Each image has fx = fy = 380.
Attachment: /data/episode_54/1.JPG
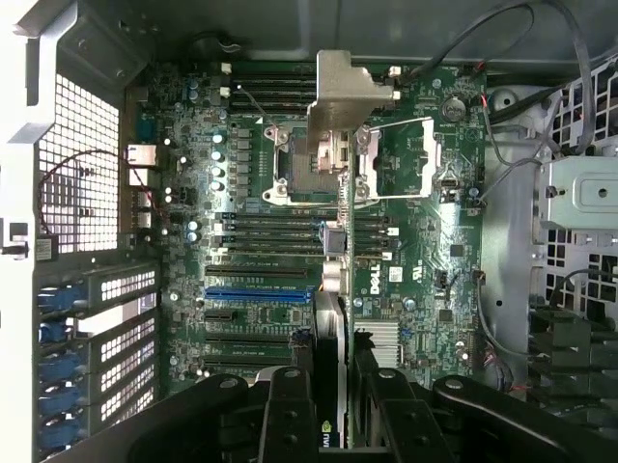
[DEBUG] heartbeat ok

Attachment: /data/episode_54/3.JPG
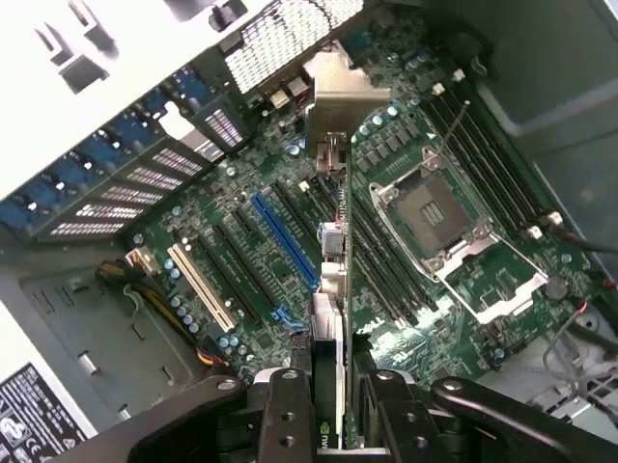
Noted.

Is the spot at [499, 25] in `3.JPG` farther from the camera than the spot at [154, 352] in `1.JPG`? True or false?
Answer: False.
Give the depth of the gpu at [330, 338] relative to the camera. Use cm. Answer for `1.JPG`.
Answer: 13.6 cm.
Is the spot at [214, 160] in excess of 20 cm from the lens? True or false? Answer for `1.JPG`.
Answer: True.
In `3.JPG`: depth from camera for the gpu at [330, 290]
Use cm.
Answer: 15.3 cm.
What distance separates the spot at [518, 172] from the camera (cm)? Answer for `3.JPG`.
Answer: 32.2 cm.
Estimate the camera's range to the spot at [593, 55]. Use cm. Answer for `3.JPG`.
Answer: 21.2 cm.
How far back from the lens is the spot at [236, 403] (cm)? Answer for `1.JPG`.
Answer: 9.6 cm.
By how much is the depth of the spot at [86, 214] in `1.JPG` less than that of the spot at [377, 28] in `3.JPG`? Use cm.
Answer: 5.2 cm.
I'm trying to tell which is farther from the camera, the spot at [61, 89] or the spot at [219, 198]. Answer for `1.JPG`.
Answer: The spot at [219, 198].
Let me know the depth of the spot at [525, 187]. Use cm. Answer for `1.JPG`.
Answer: 34.7 cm.
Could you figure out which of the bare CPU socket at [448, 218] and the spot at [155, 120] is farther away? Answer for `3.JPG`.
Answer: The bare CPU socket at [448, 218].
